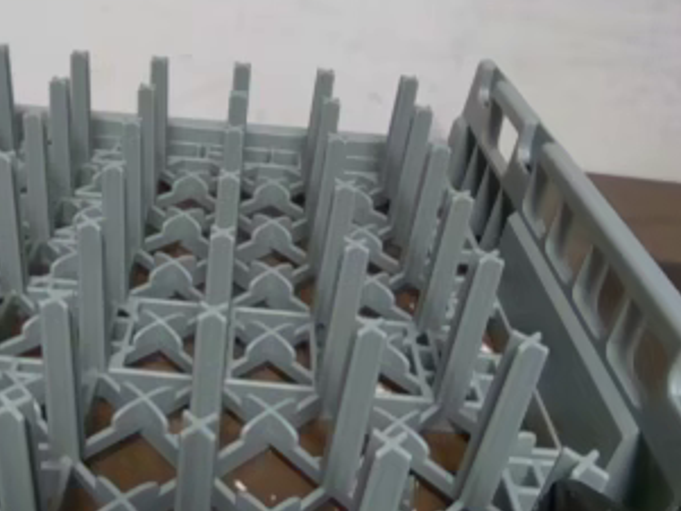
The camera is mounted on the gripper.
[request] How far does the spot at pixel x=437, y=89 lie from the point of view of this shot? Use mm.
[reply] Close to 592 mm.
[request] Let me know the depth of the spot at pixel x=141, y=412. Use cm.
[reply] That's 29.4 cm.
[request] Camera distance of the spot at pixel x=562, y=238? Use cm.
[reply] Approximately 36.8 cm.
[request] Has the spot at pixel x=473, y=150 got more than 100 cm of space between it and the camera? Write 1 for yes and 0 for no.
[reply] 0
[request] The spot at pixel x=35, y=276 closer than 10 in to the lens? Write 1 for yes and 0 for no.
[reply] 0
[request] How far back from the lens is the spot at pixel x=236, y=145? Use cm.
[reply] 48.0 cm.
